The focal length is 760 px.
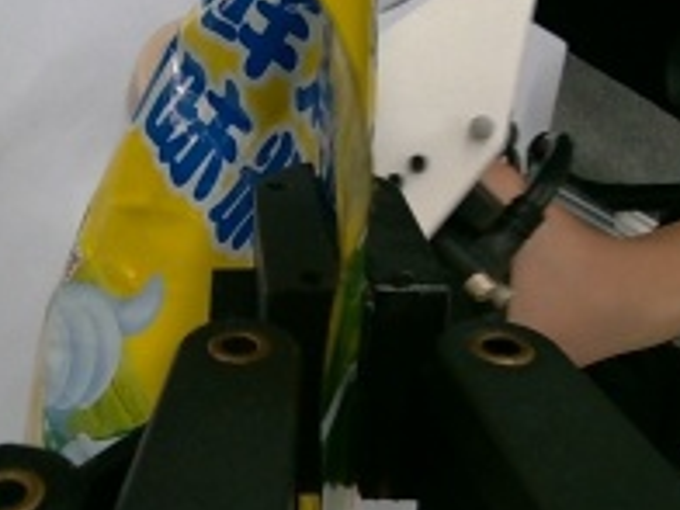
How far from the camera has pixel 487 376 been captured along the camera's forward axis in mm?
73

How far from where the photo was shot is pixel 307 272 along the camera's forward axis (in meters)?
0.086

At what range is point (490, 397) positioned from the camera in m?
0.070

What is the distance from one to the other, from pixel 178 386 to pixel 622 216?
1.574 m

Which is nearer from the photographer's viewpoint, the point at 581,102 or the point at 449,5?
the point at 449,5

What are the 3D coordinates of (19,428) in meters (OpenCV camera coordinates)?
(-0.121, 0.066, 0.274)

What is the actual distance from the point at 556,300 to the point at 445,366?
0.676 feet

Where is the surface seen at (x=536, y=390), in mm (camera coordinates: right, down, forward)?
(17, 12, 71)

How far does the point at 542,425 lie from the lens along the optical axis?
67 mm

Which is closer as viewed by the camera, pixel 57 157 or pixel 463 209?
pixel 463 209

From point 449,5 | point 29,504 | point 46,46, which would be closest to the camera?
point 29,504

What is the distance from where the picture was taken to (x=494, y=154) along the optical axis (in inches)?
7.96

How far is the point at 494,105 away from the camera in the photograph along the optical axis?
20.3cm

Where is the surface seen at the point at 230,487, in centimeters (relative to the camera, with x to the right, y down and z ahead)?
(-0.8, 1.8, 5.7)

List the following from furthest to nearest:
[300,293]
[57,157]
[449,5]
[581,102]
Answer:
[581,102], [57,157], [449,5], [300,293]

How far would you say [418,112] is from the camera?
0.204m

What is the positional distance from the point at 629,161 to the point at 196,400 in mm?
1712

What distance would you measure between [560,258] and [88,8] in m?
0.274

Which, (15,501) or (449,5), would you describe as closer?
(15,501)

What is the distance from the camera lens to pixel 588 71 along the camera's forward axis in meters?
1.544

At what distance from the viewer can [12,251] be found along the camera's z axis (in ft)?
1.001

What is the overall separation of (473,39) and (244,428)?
16.4 centimetres

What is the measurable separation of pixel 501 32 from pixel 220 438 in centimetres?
16.8
